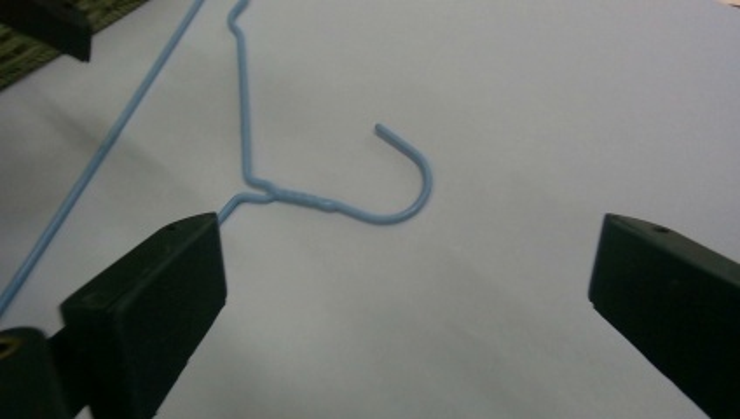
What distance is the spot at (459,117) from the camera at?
roughly 21.6 centimetres
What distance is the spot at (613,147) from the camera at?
roughly 19.8 centimetres
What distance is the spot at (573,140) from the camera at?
roughly 20.2 centimetres
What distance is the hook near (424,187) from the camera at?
roughly 19.7 centimetres
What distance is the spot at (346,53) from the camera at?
roughly 24.8 centimetres
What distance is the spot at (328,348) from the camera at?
roughly 16.7 centimetres
